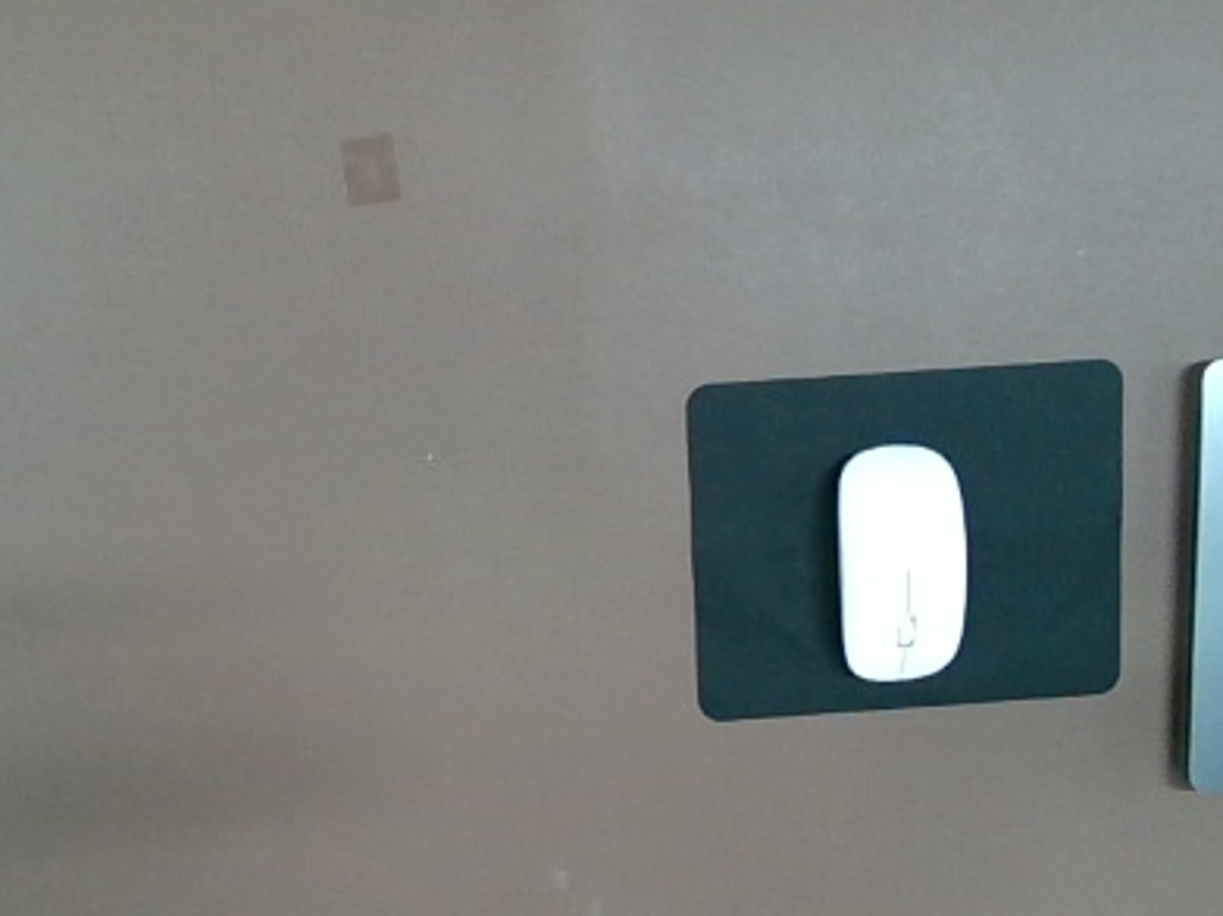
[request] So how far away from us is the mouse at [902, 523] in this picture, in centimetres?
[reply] Estimated at 56.6 centimetres.
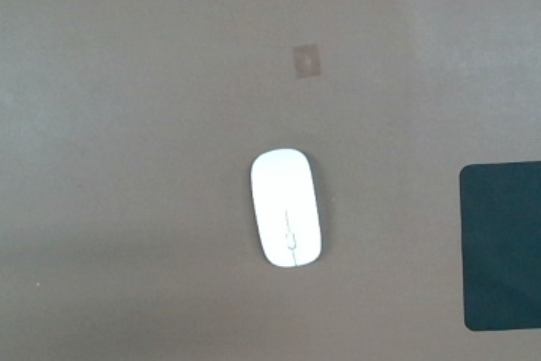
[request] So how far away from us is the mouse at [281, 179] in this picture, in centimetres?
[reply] Estimated at 54.4 centimetres.
